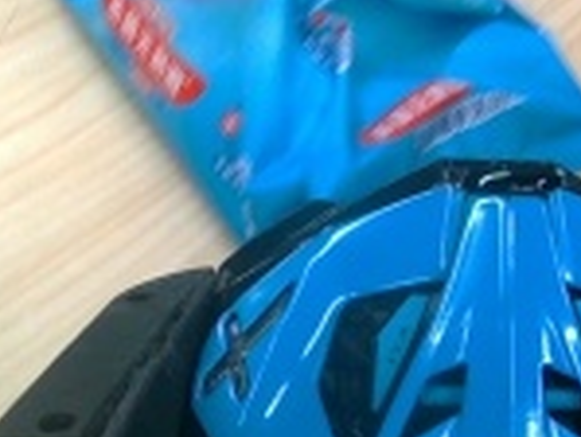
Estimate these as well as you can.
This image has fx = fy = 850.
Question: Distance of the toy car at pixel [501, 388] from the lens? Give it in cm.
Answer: 7.3 centimetres

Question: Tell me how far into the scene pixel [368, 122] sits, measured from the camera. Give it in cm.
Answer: 22.7 centimetres

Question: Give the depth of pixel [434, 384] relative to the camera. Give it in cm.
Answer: 7.5 centimetres

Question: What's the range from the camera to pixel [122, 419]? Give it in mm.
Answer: 71 millimetres

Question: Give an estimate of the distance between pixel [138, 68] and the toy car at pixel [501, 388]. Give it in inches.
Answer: 8.7 inches

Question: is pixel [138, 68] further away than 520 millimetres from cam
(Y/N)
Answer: N

